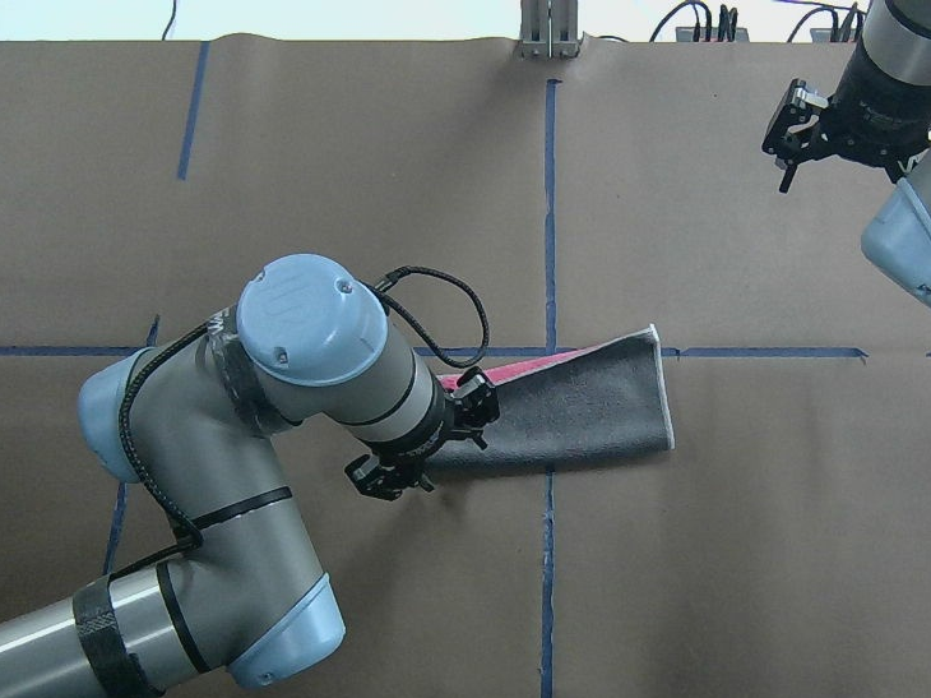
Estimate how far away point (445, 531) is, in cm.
83.0
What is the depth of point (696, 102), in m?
1.013
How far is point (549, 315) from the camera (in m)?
0.910
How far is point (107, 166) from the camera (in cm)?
97.4
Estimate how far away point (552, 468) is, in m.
0.852
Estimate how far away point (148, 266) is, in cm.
92.8
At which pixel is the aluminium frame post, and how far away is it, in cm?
(549, 28), 99.2 cm
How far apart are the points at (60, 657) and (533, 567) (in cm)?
40.4
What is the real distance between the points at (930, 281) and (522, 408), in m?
0.433
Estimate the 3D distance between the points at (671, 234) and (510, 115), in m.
0.232
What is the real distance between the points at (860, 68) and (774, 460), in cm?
36.3
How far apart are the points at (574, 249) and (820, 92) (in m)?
0.353
